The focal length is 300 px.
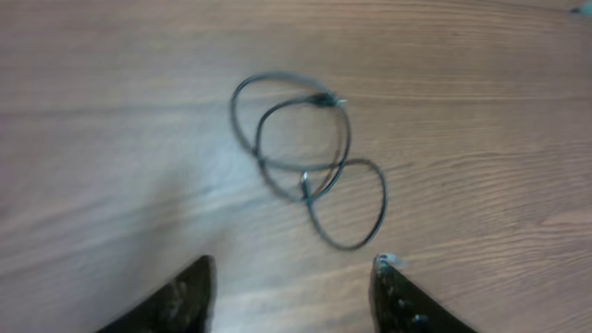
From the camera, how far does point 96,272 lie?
0.934ft

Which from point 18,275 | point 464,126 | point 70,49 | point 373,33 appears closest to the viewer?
point 18,275

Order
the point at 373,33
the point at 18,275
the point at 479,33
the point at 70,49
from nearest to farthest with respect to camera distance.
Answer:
the point at 18,275
the point at 70,49
the point at 373,33
the point at 479,33

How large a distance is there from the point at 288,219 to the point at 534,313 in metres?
0.44

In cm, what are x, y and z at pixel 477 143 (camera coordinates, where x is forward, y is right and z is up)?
(46.8, 28.3, 3.7)

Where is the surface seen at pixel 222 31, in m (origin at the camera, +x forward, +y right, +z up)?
(0.349, -0.087, 0.158)

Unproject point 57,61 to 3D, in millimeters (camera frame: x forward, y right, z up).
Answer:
(291, -235, 104)

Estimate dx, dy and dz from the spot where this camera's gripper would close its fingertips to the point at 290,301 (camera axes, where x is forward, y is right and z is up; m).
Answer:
(0.249, -0.006, -0.120)

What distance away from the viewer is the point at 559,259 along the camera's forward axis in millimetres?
504

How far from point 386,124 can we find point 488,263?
0.875ft

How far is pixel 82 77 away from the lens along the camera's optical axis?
0.975 feet

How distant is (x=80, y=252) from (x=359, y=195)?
30.7cm

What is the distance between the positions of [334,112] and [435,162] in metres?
0.17

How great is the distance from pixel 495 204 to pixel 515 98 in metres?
0.19

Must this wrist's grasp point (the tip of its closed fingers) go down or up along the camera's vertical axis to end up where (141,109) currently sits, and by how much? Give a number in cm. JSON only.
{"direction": "up", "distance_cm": 9.4}

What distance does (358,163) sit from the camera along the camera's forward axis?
0.39 meters

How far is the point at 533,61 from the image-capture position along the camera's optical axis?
53.3 centimetres

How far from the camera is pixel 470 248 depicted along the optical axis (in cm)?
44.1

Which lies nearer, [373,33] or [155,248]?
[155,248]

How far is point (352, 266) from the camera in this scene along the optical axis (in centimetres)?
37.5

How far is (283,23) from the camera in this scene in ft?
1.24

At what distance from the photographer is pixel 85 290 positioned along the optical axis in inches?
11.02

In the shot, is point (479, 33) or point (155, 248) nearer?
point (155, 248)

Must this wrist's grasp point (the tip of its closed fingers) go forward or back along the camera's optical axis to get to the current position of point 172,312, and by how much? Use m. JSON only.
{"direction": "back", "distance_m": 0.030}

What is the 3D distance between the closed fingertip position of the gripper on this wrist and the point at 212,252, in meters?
0.25

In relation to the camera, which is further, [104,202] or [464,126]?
[464,126]

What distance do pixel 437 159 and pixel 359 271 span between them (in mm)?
199
